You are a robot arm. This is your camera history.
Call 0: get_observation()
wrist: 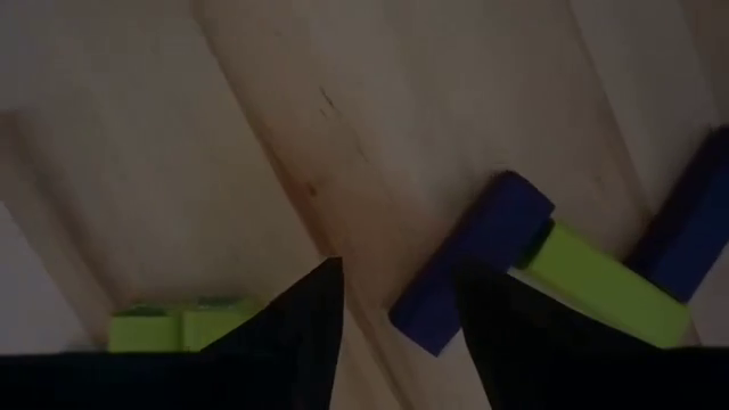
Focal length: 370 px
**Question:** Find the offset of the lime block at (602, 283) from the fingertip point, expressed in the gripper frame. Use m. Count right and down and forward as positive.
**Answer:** [0.085, 0.024, 0.032]

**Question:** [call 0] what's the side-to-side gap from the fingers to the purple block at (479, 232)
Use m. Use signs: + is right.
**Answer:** 0.032

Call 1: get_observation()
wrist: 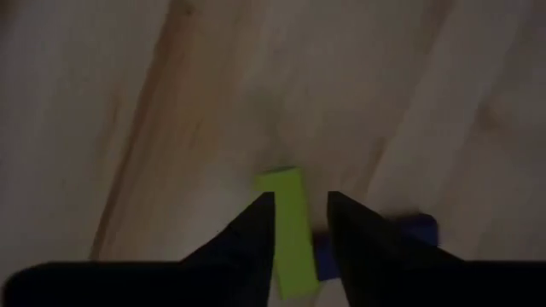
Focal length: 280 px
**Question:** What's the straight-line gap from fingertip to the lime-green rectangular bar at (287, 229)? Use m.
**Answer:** 0.046

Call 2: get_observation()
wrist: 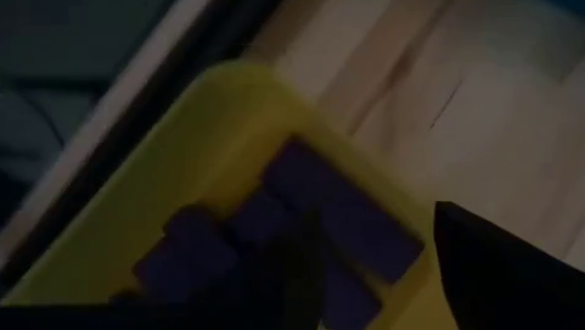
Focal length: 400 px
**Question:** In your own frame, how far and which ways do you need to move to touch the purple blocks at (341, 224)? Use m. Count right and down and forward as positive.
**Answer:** [-0.012, 0.026, 0.042]

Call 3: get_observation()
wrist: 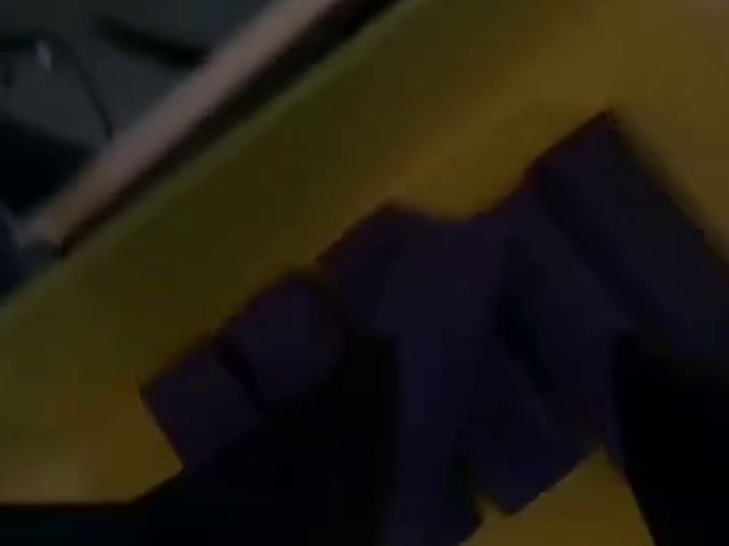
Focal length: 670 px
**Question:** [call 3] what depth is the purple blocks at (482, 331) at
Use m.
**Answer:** 0.137

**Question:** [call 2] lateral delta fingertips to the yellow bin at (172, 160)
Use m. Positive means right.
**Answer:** -0.086

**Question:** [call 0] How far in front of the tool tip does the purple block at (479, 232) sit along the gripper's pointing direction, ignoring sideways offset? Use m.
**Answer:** 0.032

